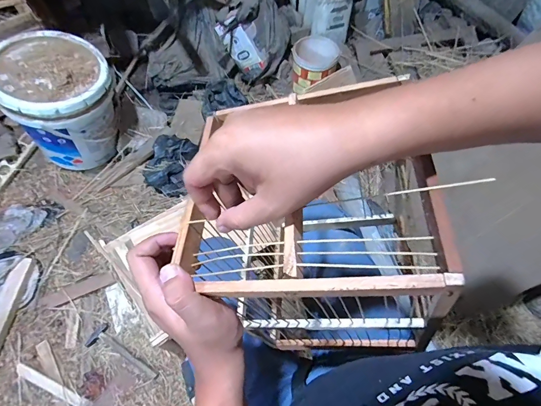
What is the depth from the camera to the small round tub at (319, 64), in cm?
125.7
